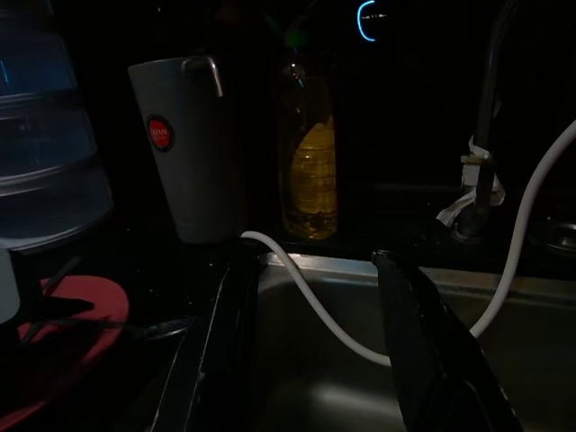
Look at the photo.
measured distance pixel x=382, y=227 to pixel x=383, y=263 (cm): 39.4
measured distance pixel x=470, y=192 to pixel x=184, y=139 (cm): 32.5
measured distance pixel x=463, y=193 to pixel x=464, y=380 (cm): 38.6
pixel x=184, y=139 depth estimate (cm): 43.0
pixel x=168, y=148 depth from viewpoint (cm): 43.7
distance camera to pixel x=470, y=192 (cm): 38.4
